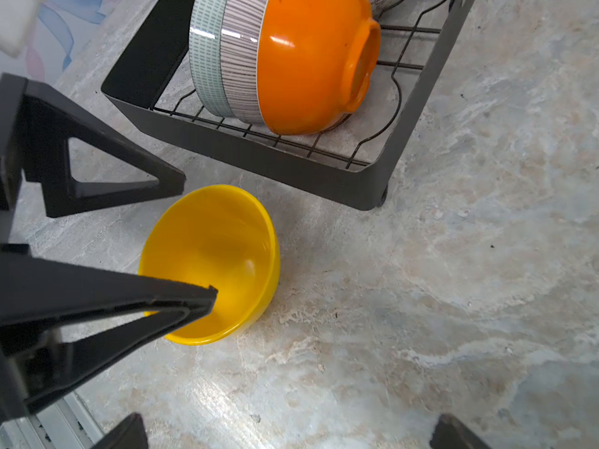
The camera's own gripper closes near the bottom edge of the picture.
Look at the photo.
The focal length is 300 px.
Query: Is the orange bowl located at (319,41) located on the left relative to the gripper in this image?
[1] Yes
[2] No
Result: [2] No
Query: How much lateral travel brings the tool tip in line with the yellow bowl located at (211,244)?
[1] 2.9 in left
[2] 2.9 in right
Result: [1] 2.9 in left
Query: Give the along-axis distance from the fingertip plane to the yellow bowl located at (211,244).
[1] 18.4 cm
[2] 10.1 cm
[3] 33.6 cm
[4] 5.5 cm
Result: [1] 18.4 cm
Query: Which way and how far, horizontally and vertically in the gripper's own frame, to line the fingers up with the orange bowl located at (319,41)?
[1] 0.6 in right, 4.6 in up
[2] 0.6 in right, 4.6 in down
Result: [1] 0.6 in right, 4.6 in up
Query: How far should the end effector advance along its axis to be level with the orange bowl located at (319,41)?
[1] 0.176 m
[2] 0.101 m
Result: [1] 0.176 m
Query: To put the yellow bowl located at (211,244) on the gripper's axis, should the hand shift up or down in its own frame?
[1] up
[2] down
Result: [2] down
